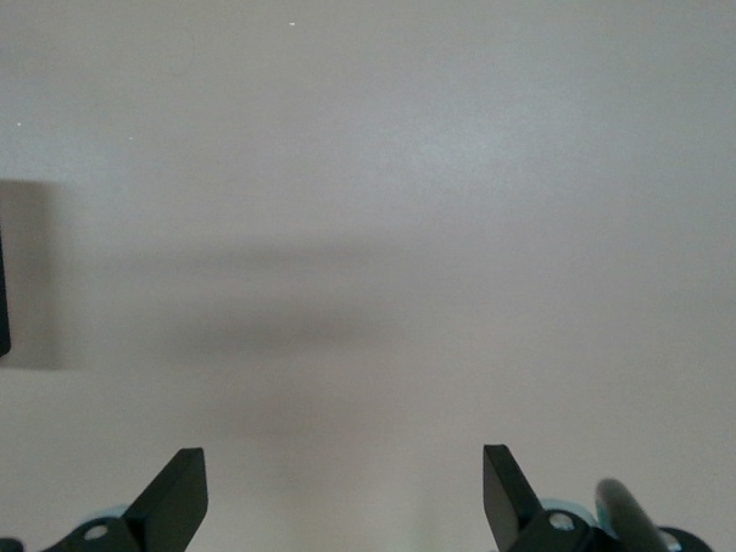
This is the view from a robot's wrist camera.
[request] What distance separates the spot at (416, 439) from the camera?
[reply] about 64.5 cm
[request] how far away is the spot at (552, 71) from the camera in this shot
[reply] about 55.1 cm
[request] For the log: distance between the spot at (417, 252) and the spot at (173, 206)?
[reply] about 31.4 cm
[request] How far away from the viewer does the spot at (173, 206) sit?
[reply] about 60.0 cm
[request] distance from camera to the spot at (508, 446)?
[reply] about 64.1 cm
